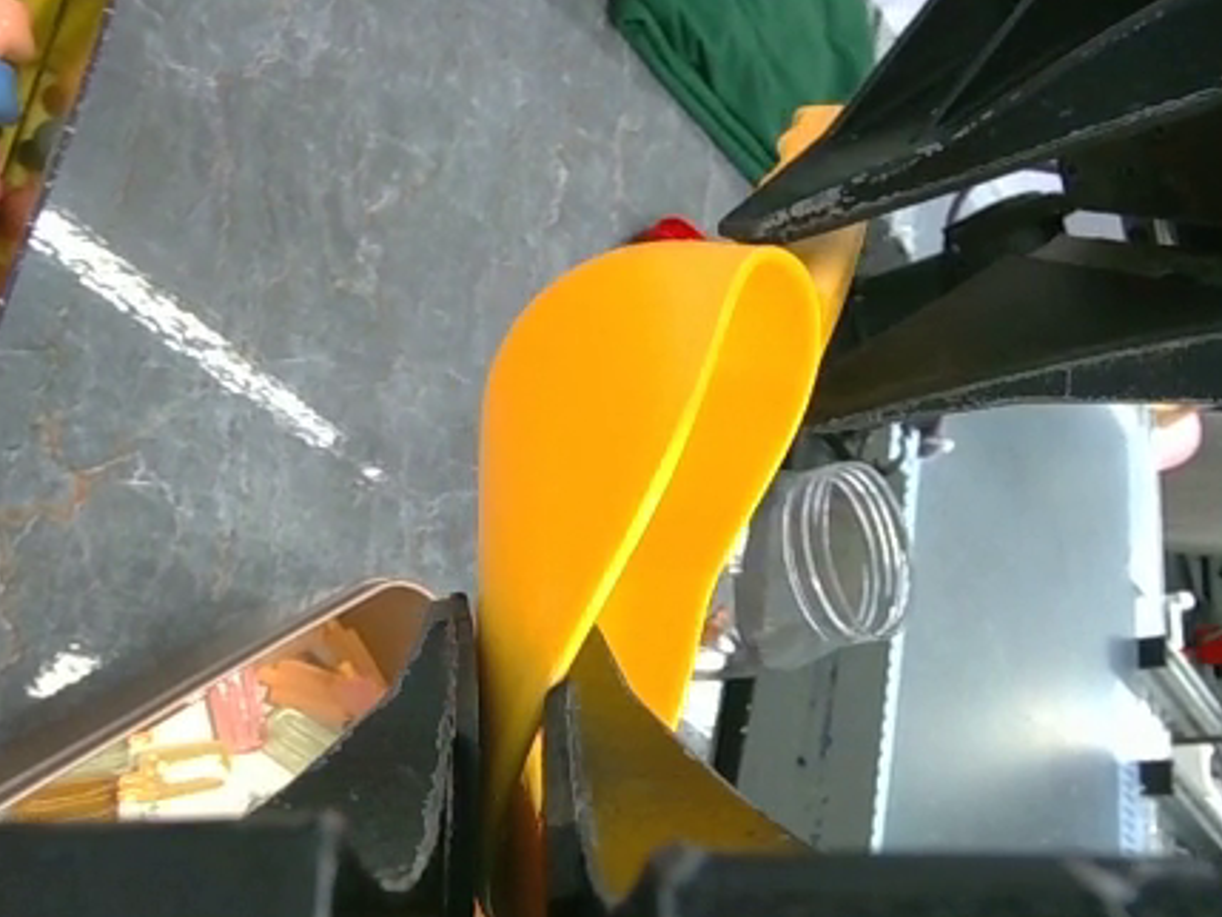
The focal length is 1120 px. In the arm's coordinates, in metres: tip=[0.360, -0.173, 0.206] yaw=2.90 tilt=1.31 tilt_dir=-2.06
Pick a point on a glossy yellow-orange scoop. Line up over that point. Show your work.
Glossy yellow-orange scoop: at (648, 388)
Where the gripper would land: (15, 739)
Gap right in the picture ≈ 0.001 m
Gap up in the picture ≈ 0.027 m
Picture right, in the arm's axes = (cos(yaw), sin(yaw)) = (cos(2.90), sin(2.90)) = (-0.971, 0.239)
Picture up, in the arm's axes = (-sin(yaw), cos(yaw)) = (-0.239, -0.971)
Move = gap right · picture right + gap up · picture up = 0.001 · (-0.971, 0.239) + 0.027 · (-0.239, -0.971) = (-0.007, -0.026) m
Goal = tip + move = (0.360, -0.173) + (-0.007, -0.026) = (0.353, -0.199) m
Distance to move = √((-0.007)² + (-0.026)²) = 0.027 m
Lined up before the move (within 0.02 m)? 0.027 ≥ 0.02, so no
